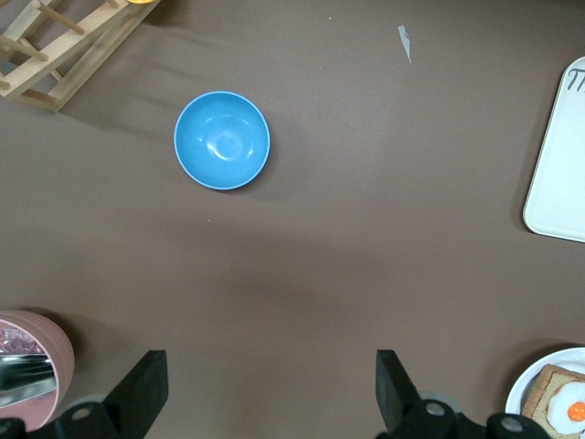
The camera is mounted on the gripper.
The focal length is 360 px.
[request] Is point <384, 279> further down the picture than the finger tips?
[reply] No.
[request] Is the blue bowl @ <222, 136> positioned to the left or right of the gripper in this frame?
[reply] left
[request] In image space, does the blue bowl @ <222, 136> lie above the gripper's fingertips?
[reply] Yes.
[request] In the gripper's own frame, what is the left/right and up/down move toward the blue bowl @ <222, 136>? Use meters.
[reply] It's 0.098 meters to the left and 0.159 meters up in the gripper's frame.
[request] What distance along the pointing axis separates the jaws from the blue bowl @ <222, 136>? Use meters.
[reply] 0.376 meters in the pointing direction.
